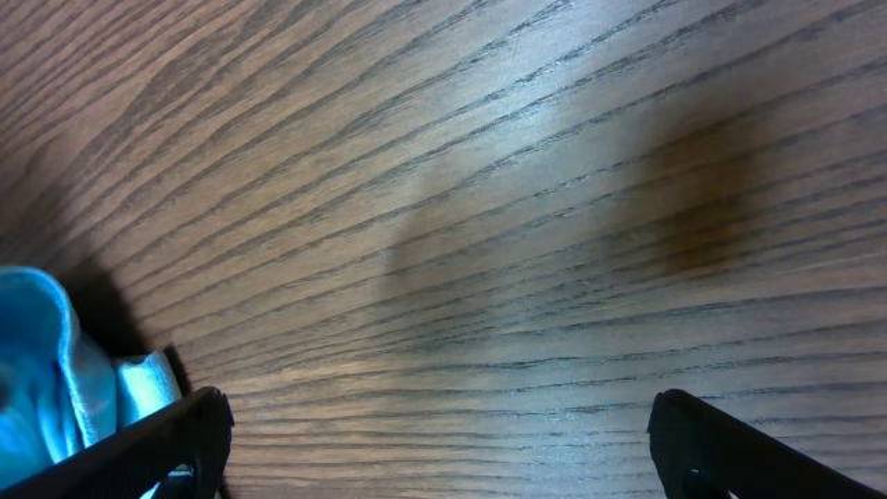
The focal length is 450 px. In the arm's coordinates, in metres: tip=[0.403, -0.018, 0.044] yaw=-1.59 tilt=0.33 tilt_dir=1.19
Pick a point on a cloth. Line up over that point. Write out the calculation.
Cloth: at (75, 394)
Going straight down, the gripper lands at: (489, 310)
Gap right in the image ≈ -0.160 m
Gap up in the image ≈ -0.049 m
Image right, in the arm's axes = (cos(yaw), sin(yaw)) = (cos(-1.59), sin(-1.59)) = (-0.019, -1.000)
Image up, in the arm's axes = (-sin(yaw), cos(yaw)) = (1.000, -0.019)
Move = gap right × image right + gap up × image up = -0.160 × (-0.019, -1.000) + (-0.049) × (1.000, -0.019) = (-0.046, 0.161) m
Target = tip + move = (0.403, -0.018) + (-0.046, 0.161) = (0.357, 0.143) m
Distance to move = √((-0.046)² + 0.161²) = 0.167 m
Lined up before moving (within 0.02 m)? 0.167 ≥ 0.02, so no
